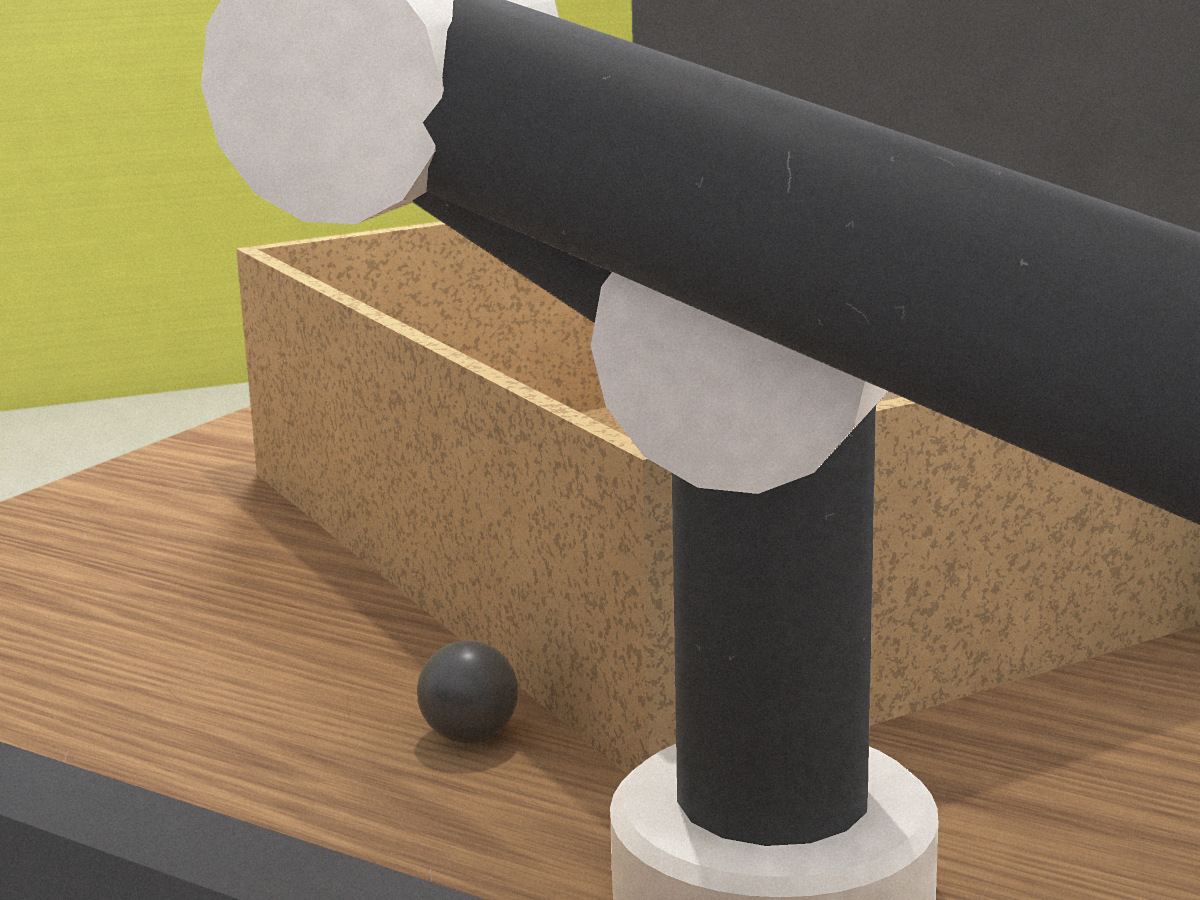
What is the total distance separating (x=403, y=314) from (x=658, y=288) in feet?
1.721

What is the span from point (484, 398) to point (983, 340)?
0.324 meters

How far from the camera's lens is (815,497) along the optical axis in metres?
0.493

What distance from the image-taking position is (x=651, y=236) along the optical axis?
444mm

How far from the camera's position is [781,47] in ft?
4.412

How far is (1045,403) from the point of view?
1.262 ft

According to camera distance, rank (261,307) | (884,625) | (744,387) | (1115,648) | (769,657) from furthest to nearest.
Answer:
(261,307) > (1115,648) > (884,625) > (769,657) > (744,387)

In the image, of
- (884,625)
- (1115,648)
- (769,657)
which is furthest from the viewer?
(1115,648)

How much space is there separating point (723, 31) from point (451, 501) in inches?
28.70

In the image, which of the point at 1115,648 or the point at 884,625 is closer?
the point at 884,625

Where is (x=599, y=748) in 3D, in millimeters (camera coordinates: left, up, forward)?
(0, -107, 656)

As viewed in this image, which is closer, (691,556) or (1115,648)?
(691,556)

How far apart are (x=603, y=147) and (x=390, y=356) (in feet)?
1.084

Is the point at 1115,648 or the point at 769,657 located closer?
the point at 769,657

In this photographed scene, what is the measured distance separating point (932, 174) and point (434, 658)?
12.33 inches

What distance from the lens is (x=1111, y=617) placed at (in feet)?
2.358

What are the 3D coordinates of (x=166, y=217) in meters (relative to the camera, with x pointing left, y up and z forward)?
(0.855, 0.459, 3.623)

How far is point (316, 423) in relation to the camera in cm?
86.2

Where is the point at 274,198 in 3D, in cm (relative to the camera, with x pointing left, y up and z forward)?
(9.0, 7.0, 50.9)

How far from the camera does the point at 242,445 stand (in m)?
1.007

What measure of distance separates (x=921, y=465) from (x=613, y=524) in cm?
11.6

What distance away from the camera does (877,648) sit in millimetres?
661

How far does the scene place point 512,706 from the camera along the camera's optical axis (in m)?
0.658
